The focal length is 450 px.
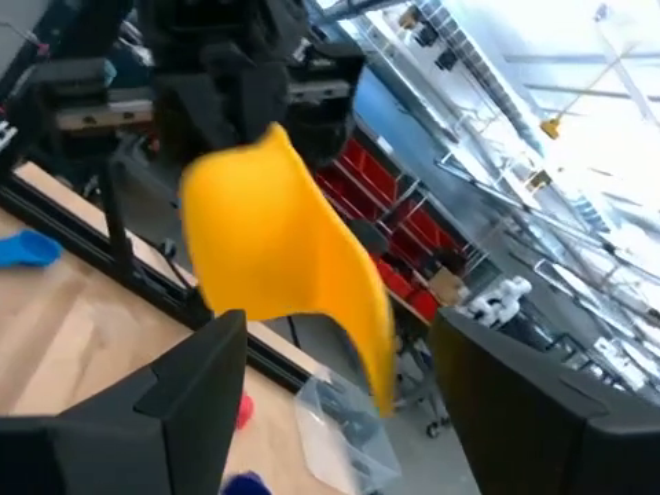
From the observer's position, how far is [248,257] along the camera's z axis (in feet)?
0.510

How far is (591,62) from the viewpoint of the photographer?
3452 millimetres

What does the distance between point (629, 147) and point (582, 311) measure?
6.253 ft

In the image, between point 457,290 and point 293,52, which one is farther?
point 457,290

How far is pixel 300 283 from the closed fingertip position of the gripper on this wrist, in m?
0.050

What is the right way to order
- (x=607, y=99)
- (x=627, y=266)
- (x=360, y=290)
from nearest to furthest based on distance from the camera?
(x=360, y=290)
(x=607, y=99)
(x=627, y=266)

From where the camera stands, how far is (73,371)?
455 millimetres

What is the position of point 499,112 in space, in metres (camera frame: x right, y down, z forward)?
(1.681, -1.350, 4.611)

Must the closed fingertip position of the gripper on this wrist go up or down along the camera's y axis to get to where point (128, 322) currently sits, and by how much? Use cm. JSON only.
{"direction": "down", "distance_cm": 8.4}

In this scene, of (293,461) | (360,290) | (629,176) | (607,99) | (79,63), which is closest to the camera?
(360,290)

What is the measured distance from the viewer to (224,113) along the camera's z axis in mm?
217

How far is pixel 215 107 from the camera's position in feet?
0.704

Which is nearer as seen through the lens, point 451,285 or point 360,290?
point 360,290

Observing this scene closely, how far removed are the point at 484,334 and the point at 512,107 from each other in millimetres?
4670

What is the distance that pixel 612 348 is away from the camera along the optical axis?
4.970 meters

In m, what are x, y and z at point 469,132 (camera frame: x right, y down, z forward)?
(1.423, -1.180, 4.734)

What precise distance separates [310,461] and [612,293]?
5.180 metres

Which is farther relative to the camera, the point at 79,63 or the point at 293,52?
the point at 293,52

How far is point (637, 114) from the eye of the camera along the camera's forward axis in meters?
3.526

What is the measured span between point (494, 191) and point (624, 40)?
1987mm

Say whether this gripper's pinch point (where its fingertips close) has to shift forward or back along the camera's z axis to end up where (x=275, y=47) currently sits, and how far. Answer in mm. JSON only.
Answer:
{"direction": "forward", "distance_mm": 132}

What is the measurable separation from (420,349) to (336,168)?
73.84 inches

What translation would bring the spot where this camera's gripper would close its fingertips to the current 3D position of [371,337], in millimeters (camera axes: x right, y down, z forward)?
(9, 4, 6)

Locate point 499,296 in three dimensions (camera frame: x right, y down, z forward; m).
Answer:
(1.271, 0.369, 3.483)

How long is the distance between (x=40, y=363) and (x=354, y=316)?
437 mm

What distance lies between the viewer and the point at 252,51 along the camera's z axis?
9.25 inches

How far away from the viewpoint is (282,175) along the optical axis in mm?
155
